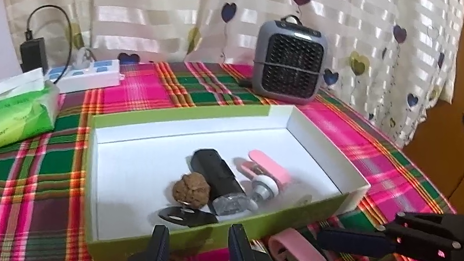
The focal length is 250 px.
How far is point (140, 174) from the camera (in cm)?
22.5
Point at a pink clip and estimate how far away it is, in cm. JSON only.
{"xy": [296, 249], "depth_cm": 15.5}
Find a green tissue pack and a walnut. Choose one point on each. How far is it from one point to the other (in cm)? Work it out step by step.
Green tissue pack: at (10, 114), depth ≈ 23.2 cm
Walnut: at (191, 190), depth ≈ 18.0 cm
Difference in the image plane ≈ 23.5 cm
Depth difference = 23.2 - 18.0 = 5.2 cm
Straight-line distance = √(difference in the image plane² + depth difference²) = √(23.5² + 5.2²) = 24.1 cm
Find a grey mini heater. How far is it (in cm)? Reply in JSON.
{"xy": [289, 67], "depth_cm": 35.1}
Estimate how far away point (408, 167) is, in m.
0.295
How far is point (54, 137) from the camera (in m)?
0.259
